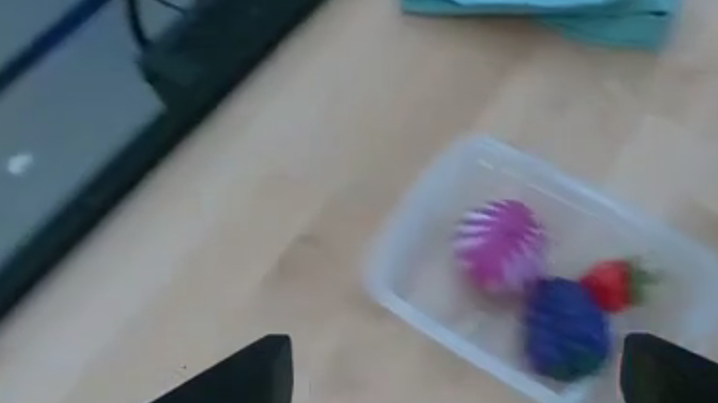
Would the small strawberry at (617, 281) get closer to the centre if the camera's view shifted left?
no
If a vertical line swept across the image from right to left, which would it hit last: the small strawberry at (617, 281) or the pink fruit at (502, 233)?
the pink fruit
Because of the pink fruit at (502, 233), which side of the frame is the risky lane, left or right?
right
